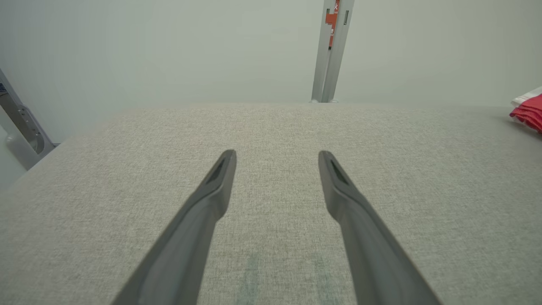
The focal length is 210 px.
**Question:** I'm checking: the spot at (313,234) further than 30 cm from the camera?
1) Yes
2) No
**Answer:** 2

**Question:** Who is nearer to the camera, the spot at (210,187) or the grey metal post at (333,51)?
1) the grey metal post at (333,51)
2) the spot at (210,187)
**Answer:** 2

